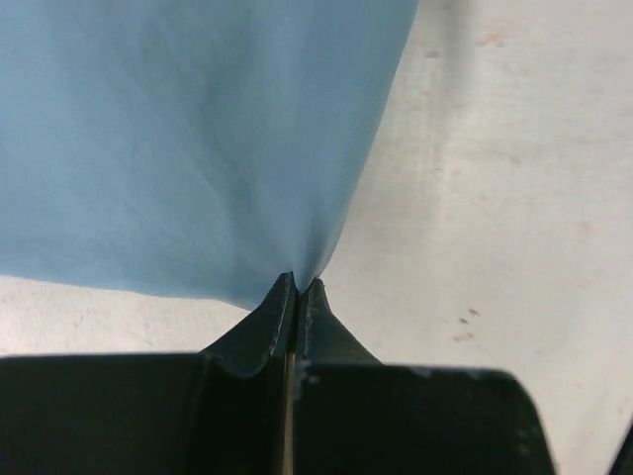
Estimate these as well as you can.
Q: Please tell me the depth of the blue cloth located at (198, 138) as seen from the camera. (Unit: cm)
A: 16.8
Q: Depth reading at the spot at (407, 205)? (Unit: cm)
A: 18.1
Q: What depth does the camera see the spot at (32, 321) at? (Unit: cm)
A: 20.7
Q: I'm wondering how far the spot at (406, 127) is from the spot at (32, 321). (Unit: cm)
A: 21.6
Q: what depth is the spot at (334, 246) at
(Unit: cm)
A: 19.0
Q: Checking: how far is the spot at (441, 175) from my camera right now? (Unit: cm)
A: 17.5
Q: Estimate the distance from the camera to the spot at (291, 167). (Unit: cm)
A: 17.2
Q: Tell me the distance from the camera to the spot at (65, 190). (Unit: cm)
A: 17.6
